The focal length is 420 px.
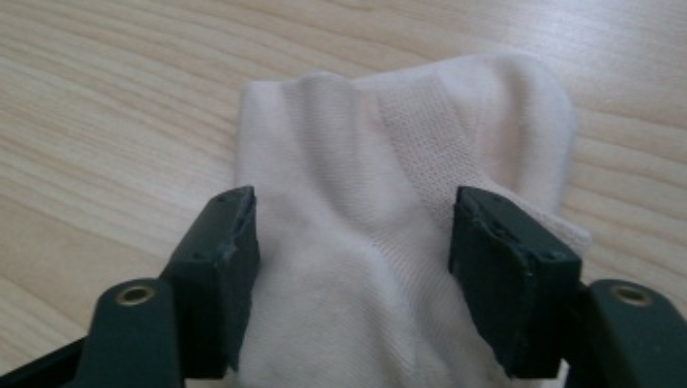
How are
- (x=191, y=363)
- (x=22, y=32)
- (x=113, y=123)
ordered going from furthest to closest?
(x=22, y=32) → (x=113, y=123) → (x=191, y=363)

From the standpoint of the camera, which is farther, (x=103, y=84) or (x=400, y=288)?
(x=103, y=84)

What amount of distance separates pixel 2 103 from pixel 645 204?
20.6cm

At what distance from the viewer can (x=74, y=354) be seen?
0.204 feet

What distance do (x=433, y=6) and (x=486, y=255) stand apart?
0.382 ft

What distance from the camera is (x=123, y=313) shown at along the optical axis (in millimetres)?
59

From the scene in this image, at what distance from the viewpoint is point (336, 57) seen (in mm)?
149

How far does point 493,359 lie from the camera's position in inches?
3.46

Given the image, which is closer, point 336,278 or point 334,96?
point 336,278

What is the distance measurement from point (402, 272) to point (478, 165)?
0.039 metres

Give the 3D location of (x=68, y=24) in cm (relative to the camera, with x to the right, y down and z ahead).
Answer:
(-10.7, -6.6, 15.8)

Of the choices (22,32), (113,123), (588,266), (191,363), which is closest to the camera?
(191,363)

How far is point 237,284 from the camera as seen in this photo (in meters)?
0.076

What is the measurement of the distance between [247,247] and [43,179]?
0.280 feet

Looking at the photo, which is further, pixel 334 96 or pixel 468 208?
pixel 334 96

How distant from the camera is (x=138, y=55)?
150mm

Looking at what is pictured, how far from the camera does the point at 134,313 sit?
0.195 ft

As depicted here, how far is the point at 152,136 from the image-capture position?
0.434 feet

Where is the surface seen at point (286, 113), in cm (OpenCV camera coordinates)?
(-1.8, -2.5, 13.2)

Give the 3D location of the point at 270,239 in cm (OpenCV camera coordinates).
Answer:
(-1.7, 1.1, 9.8)

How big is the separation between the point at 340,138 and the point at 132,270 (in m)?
0.069

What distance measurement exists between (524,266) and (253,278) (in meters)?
0.051

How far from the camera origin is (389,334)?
100 millimetres
